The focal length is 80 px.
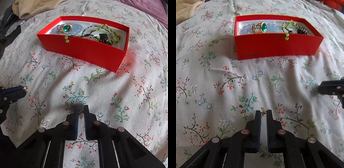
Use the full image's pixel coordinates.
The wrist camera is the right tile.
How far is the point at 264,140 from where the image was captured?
114 millimetres

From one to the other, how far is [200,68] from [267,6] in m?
0.36

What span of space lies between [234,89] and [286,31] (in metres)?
0.16

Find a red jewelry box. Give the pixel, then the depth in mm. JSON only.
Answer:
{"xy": [277, 45], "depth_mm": 163}

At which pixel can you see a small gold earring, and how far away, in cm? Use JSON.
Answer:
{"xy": [263, 111], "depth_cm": 13.5}

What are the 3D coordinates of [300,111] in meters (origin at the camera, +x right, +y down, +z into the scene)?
(0.064, 0.044, 0.137)

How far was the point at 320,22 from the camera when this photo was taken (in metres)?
0.30

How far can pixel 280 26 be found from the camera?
0.19m

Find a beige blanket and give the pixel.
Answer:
(176, 13)

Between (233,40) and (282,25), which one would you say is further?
(233,40)

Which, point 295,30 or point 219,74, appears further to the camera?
point 295,30

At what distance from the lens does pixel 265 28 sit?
16.4cm

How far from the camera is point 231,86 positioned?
15.0 centimetres

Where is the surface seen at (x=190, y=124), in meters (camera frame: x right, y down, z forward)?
(-0.121, 0.068, 0.118)

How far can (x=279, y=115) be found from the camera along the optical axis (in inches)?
5.39

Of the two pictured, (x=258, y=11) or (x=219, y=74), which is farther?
(x=258, y=11)

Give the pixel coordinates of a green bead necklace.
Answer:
(289, 25)

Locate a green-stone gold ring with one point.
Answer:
(263, 27)

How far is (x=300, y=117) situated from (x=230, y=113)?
106 millimetres

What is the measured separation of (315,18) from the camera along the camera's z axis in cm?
30.5

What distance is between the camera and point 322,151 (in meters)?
0.04

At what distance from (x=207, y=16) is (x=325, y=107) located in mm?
478
